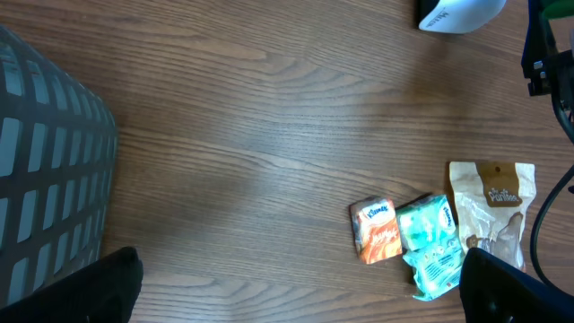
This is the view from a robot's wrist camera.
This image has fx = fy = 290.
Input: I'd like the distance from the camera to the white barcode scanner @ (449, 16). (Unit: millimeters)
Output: About 366 mm
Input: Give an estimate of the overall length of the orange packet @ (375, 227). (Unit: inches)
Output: About 3.1 in
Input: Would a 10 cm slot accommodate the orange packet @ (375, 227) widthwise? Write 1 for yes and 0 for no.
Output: 1
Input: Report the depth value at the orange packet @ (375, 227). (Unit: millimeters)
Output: About 361 mm
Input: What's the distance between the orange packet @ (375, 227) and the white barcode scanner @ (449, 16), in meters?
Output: About 0.283 m
